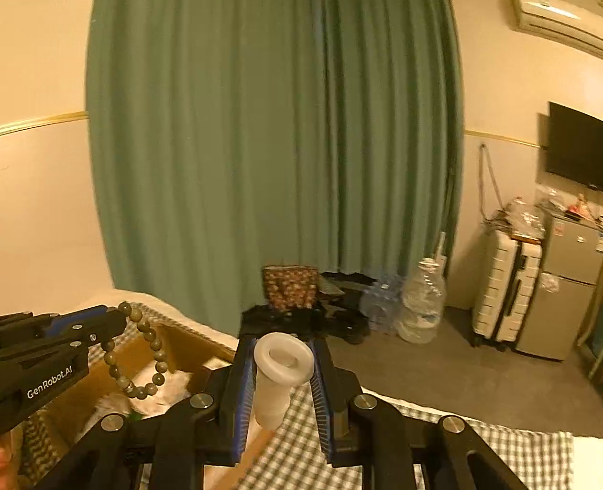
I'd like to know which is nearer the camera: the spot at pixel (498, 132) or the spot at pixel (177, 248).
The spot at pixel (177, 248).
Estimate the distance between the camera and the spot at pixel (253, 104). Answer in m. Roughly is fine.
Approximately 1.3 meters.
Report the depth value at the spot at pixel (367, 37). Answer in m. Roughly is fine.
Approximately 1.6 meters.
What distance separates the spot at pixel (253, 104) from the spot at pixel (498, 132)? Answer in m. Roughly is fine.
Approximately 1.4 meters.
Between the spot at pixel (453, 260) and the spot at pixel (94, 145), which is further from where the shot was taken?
The spot at pixel (453, 260).
